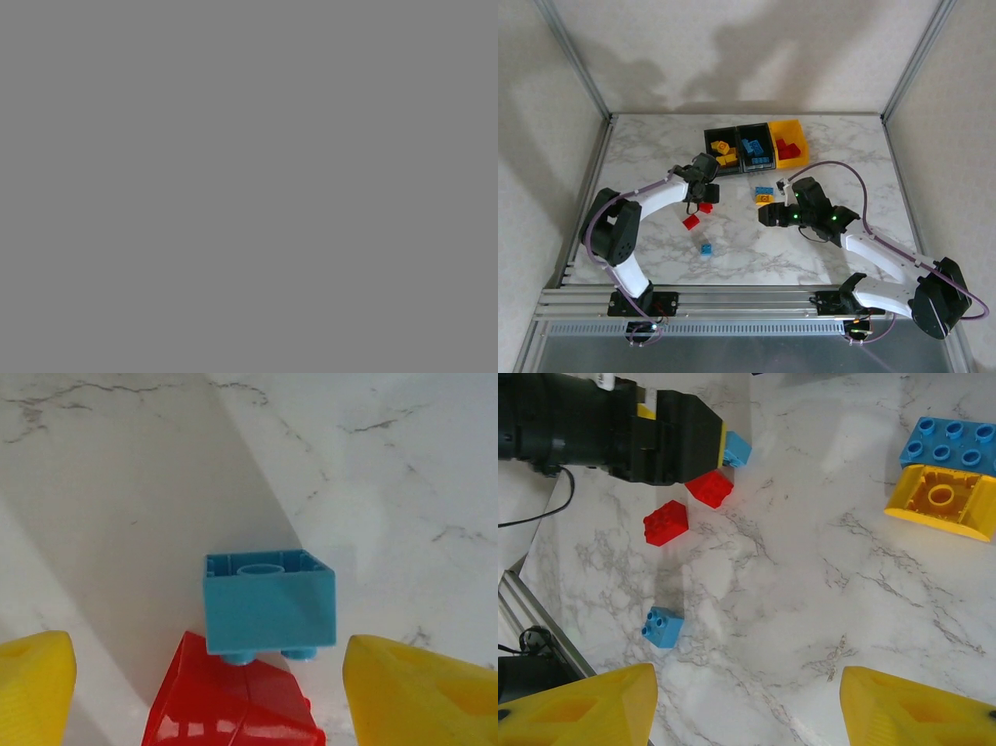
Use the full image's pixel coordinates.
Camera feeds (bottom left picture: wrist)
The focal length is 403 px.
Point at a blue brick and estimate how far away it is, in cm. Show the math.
Position in the image: (269, 604)
Edges: (203, 610), (335, 603)
Apparent span = sqrt((335 - 203)^2 + (610 - 603)^2) = 132 px
True span: about 3.1 cm
Depth = focal length * true span / apparent span = 403 * 3.1 / 132 = 9.5 cm
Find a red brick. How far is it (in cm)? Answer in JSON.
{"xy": [228, 721], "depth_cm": 9.9}
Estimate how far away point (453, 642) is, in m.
0.128
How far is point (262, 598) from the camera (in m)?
0.095
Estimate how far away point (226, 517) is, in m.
0.125
